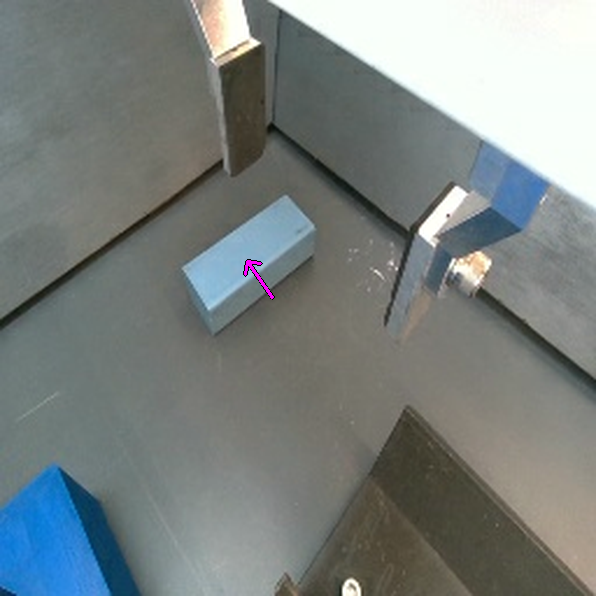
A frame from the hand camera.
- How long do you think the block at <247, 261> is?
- 10.2 cm
